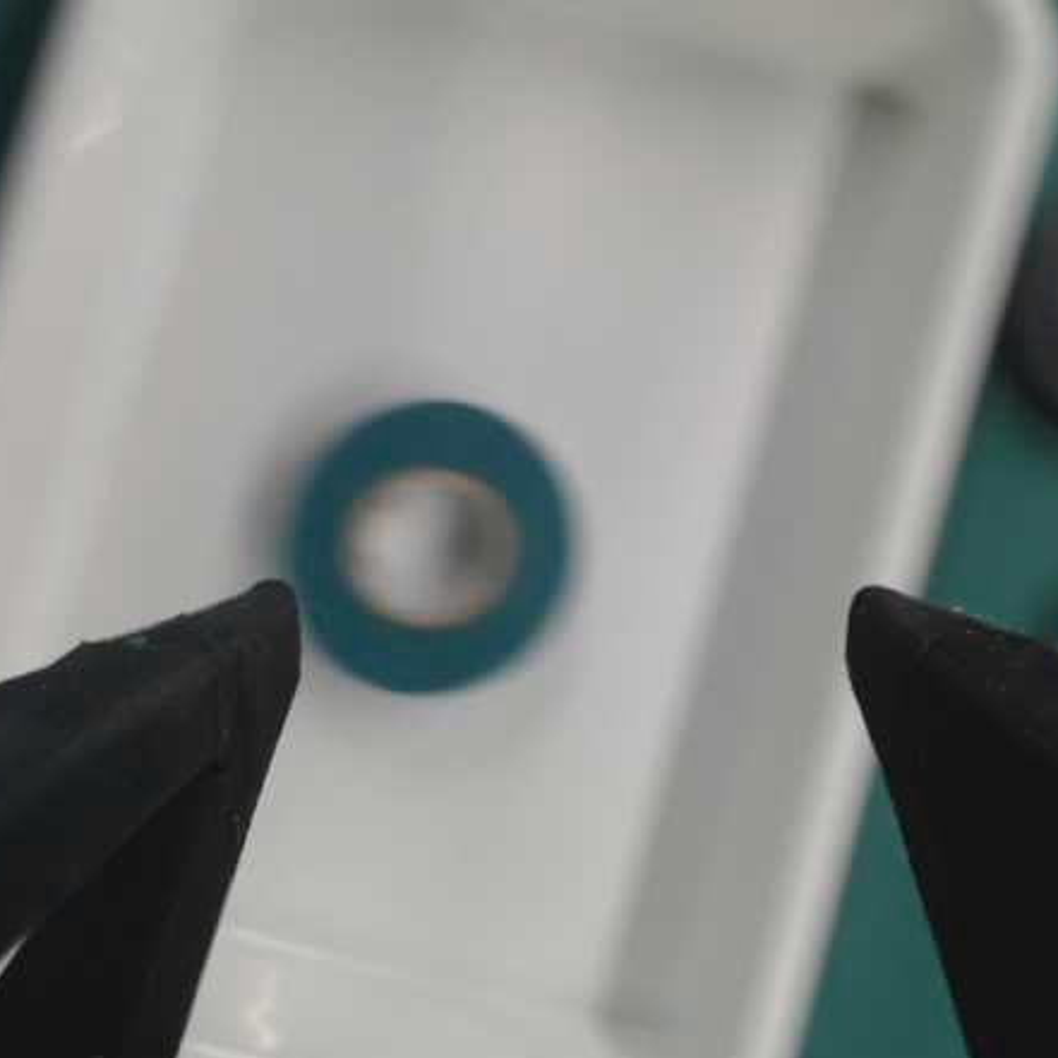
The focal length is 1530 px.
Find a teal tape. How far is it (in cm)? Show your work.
Pixel: (435, 433)
Opposite edges: (385, 411), (474, 679)
Span in pixels = sqrt((474 - 385)^2 + (679 - 411)^2) = 282 px
Real span ≈ 6.8 cm
Distance = focal length * real span / span in pixels = 1530 * 6.8 / 282 = 36.9 cm
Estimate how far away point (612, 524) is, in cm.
38.7
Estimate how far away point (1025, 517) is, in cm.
38.4
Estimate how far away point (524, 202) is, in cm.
39.3
